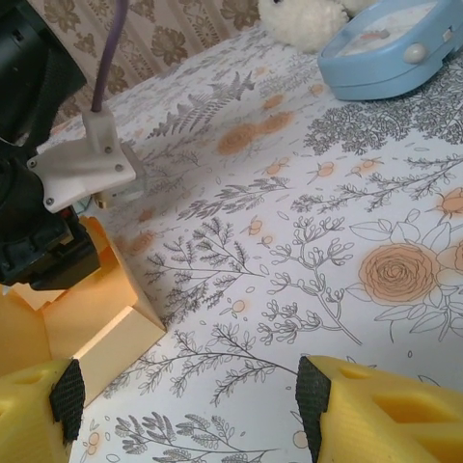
If I wanted my jaws lined up with the white plush toy at (308,19), how far would I slide sideways? A rough figure will do.
Answer:
12 cm right
how far do my fingers have to go to hit the blue case at (395,44), each way
A rough figure will do.
Answer:
14 cm right, then 8 cm up, then 21 cm forward
what's the forward distance to the white plush toy at (308,19) from the fingertips along the gripper's axis
A rough figure will do.
Answer:
36 cm
